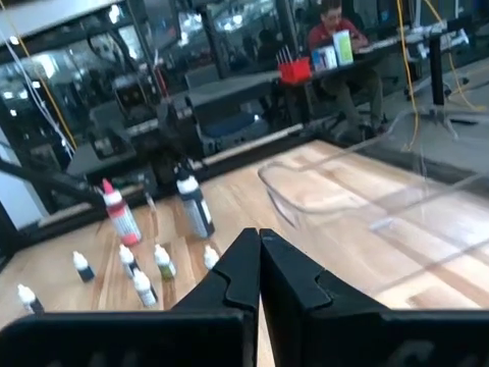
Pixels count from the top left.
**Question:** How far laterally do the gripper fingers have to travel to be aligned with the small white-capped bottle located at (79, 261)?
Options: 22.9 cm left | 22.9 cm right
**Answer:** 22.9 cm left

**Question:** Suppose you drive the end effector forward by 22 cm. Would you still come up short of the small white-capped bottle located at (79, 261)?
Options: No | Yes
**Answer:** Yes

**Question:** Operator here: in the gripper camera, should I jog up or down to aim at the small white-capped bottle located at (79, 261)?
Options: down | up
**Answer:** down

